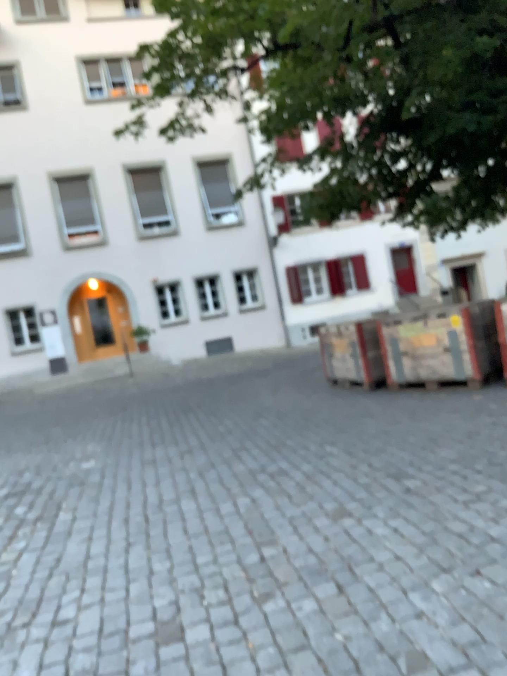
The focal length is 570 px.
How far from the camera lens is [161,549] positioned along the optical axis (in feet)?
11.1

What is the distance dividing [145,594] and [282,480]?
5.50ft

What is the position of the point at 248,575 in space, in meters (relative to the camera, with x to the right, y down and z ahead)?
(-0.02, 1.23, 2.88)

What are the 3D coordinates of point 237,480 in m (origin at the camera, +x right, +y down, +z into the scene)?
(-0.12, 1.18, 4.53)

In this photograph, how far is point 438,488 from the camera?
3.67 m

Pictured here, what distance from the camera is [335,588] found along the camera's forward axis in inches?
103

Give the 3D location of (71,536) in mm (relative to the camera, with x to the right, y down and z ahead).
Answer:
(-1217, 1382, 3854)

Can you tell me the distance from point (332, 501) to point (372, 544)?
72 centimetres

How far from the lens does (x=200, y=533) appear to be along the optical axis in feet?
11.6

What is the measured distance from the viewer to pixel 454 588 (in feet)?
8.10

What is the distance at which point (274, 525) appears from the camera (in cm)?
348

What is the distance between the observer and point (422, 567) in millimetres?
2688

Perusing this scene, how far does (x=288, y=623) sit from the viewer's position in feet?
7.91

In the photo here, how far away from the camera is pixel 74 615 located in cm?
277
